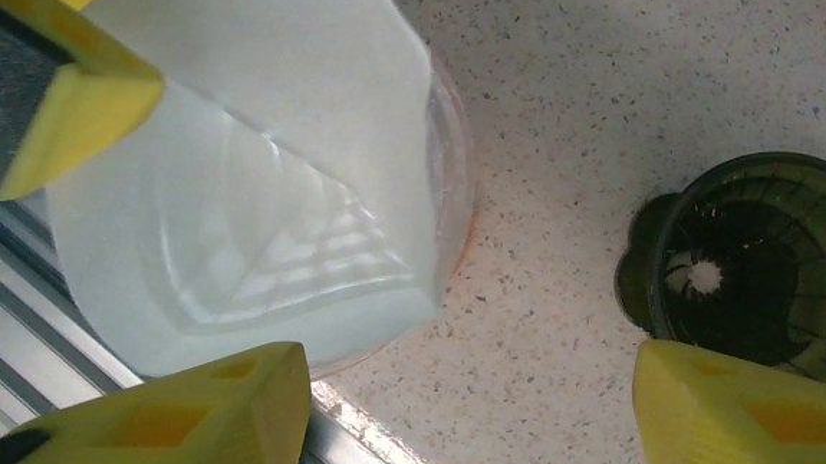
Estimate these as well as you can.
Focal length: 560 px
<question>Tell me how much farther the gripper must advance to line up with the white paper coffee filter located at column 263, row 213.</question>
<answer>2.1 in</answer>
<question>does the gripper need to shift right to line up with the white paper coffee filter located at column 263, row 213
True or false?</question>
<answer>False</answer>
